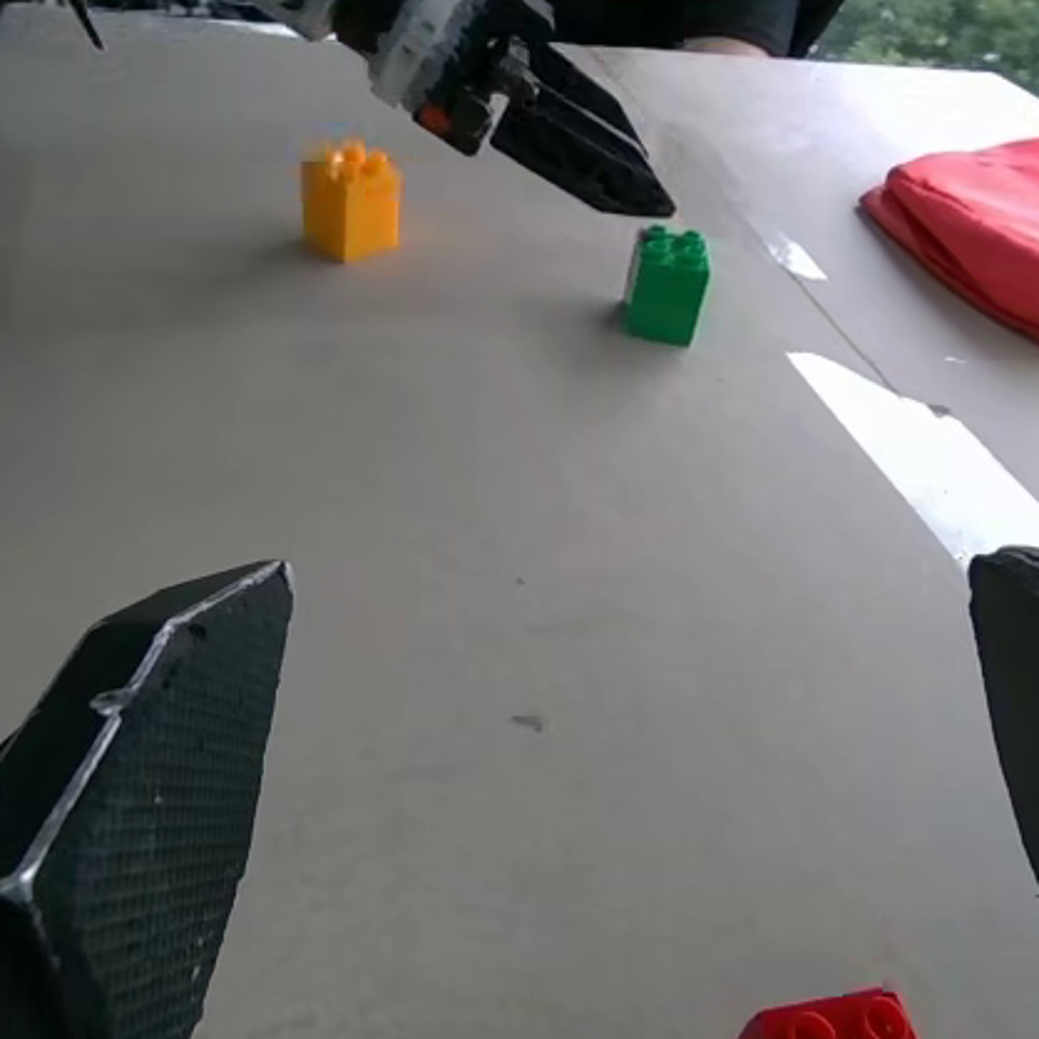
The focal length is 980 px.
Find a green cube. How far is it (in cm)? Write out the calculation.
Position in the image: (667, 287)
Edge pixels: (656, 338), (677, 233)
Span in pixels = √((677 - 656)² + (338 - 233)²) = 107 px
Actual span ≈ 4.4 cm
Distance from the camera = focal length × actual span / span in pixels = 980 × 4.4 / 107 = 40.3 cm
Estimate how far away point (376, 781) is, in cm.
24.2
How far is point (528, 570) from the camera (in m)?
0.304
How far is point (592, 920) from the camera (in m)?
0.223
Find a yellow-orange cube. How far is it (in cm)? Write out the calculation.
Position in the image: (351, 187)
Edge pixels: (351, 142), (351, 259)
Span in pixels = 259 - 142 = 117 px
Actual span ≈ 5.0 cm
Distance from the camera = focal length × actual span / span in pixels = 980 × 5.0 / 117 = 41.9 cm
